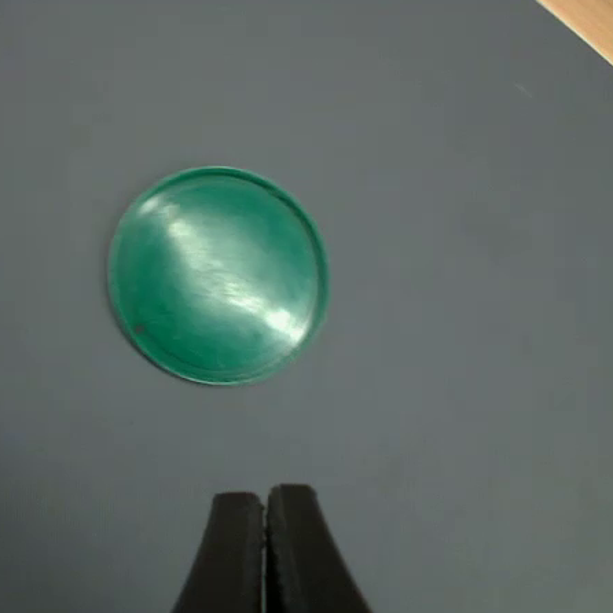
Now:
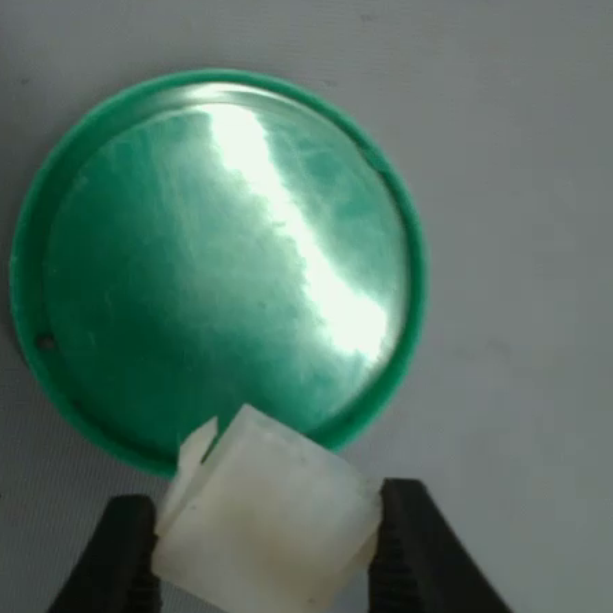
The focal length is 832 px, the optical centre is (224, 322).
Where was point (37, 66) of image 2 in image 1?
[101, 191]
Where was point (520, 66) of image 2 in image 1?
[337, 132]
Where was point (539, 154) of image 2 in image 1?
[361, 170]
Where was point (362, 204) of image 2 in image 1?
[280, 215]
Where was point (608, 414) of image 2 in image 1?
[447, 294]
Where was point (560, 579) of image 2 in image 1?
[457, 395]
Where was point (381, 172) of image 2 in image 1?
[285, 197]
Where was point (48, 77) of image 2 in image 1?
[108, 195]
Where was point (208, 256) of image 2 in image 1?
[209, 261]
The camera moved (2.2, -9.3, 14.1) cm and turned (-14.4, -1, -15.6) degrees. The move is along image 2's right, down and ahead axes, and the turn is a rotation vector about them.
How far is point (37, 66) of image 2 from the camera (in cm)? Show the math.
Match in image 1: (101, 191)
Lens distortion: small
With the camera's turn undone = (101, 191) rotated by (14.4, 1, 15.6) degrees = (179, -64)
Shift in x = 179 - 37 = 142 px
Pixels from centre = 179 - 224 = -45 px
Depth = (focal length * move right - pixels from centre * move ahead) / shift = (832 * 2.2 - (-45) * 14.1) / 142 = (1830.4 - (-634.5)) / 142 = 2464.9 / 142 = 17.4 cm
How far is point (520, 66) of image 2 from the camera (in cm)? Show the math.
Match in image 1: (337, 132)
Lens distortion: small
With the camera's turn undone = (337, 132) rotated by (14.4, 1, 15.6) degrees = (444, -60)
Shift in y = -60 - 66 = -126 px
Pixels from centre = -60 - 322 = -382 px
Depth = (focal length * move down - pixels from centre * move ahead) / shift = (832 * (-9.3) - (-382) * 14.1) / (-126) = (-7737.6 - (-5386.2)) / (-126) = -2351.4 / (-126) = 18.7 cm
